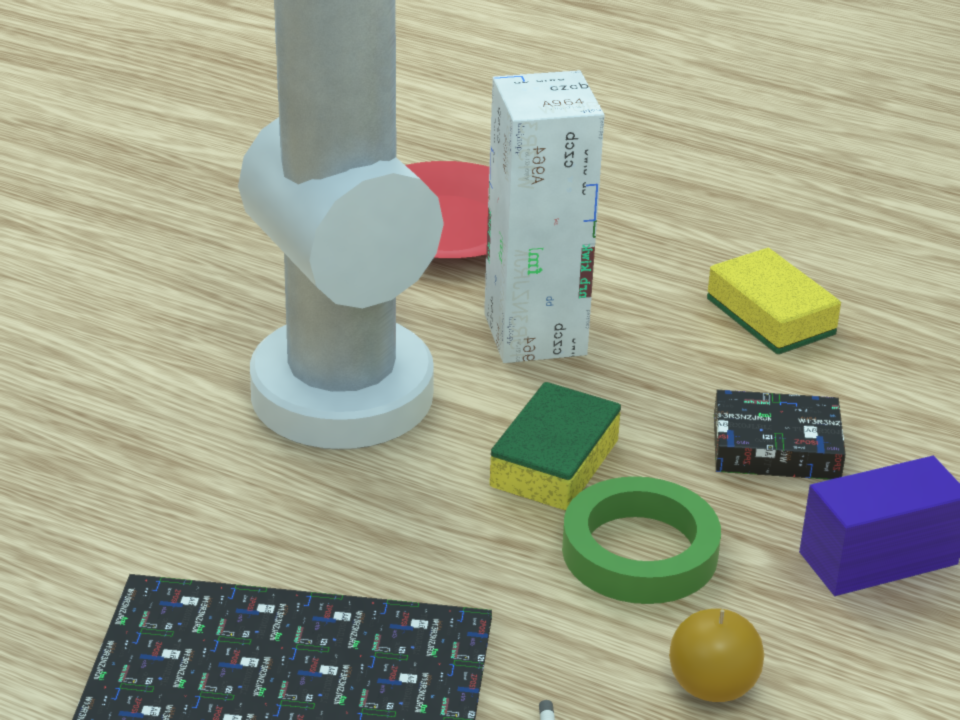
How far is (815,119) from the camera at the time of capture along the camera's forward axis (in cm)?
194.3

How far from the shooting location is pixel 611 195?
181.1cm

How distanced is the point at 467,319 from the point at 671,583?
0.37 metres

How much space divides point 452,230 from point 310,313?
31.4cm

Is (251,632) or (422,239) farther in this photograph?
(422,239)

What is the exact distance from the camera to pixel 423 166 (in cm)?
180.9

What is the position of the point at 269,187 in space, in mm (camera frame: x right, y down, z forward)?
(-150, -123, 1423)

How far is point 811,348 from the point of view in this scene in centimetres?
161.9

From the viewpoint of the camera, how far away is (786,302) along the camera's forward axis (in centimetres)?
161.3

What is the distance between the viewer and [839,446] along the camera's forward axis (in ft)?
4.82

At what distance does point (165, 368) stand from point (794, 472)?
1.622 feet

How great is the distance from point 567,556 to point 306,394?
0.24 meters

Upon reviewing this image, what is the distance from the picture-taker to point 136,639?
130.4 cm

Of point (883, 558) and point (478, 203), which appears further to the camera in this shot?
point (478, 203)

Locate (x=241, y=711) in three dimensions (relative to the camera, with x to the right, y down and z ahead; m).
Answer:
(-0.149, 0.220, 1.253)

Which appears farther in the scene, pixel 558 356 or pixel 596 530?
pixel 558 356

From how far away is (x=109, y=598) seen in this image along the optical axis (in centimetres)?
135.0
